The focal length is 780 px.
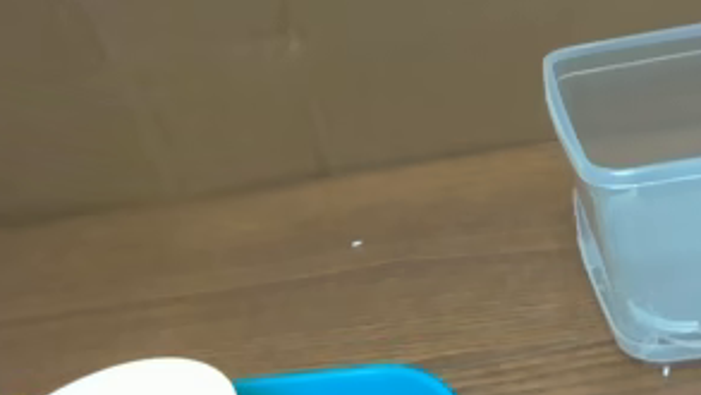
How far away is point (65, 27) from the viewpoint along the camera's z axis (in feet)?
2.075

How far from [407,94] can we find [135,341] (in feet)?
0.905

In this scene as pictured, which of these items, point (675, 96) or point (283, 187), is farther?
point (283, 187)

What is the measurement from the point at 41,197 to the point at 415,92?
0.350 metres

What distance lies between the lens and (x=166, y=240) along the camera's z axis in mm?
626

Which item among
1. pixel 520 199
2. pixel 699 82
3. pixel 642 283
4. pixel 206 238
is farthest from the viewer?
pixel 206 238

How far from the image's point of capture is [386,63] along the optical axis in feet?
1.996

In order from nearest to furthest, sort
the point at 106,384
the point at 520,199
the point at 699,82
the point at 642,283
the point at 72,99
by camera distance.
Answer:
the point at 642,283 < the point at 106,384 < the point at 699,82 < the point at 520,199 < the point at 72,99

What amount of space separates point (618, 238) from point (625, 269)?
0.019 metres

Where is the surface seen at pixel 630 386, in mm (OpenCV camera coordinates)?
(132, 89, 355)

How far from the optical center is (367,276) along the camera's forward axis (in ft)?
1.649

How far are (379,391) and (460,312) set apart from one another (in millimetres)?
84

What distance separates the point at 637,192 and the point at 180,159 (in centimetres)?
44.5

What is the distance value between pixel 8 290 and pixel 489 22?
419 mm

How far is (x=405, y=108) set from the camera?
0.625m

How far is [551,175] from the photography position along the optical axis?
564mm

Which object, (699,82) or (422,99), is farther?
(422,99)

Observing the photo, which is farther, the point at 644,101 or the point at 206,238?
the point at 206,238

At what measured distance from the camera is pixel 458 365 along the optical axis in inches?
15.81

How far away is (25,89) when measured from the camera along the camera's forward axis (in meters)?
0.666

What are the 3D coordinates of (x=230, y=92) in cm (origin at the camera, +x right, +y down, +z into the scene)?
(-9.5, -8.6, 64.0)

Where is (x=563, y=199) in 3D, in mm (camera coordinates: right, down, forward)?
(149, 2, 531)

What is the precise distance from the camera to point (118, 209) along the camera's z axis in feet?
2.320
